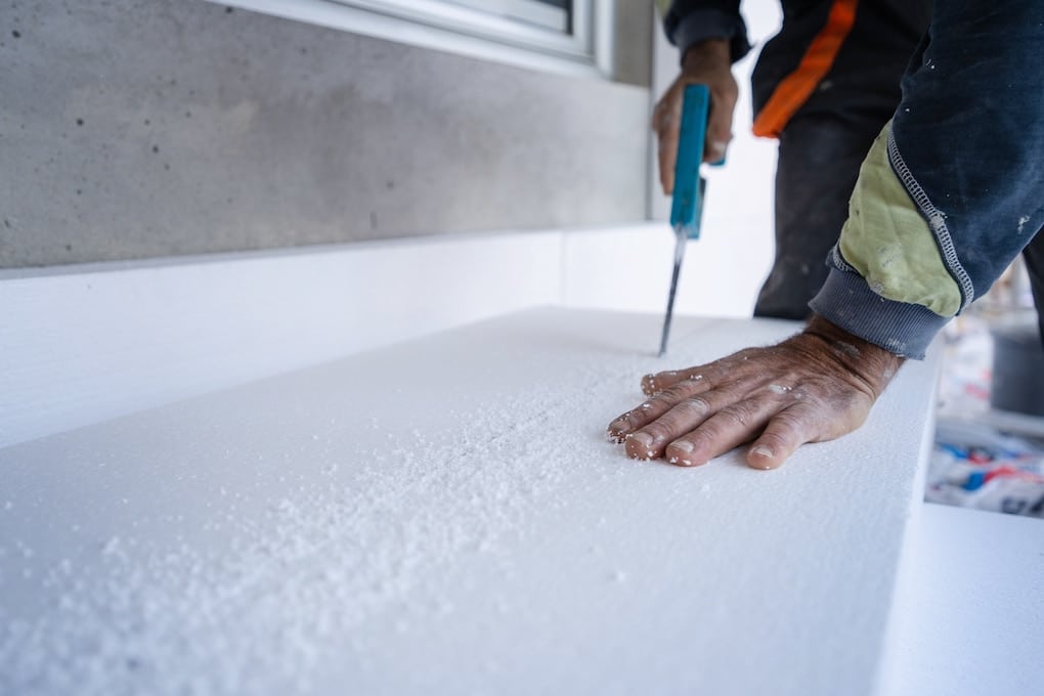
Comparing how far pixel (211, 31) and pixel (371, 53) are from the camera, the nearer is pixel (211, 31).
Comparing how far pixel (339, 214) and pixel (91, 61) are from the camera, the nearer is pixel (91, 61).
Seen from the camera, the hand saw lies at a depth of 776 millimeters.
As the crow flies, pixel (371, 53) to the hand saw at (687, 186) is 339 millimeters.
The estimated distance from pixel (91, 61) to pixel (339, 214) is 269 millimeters.
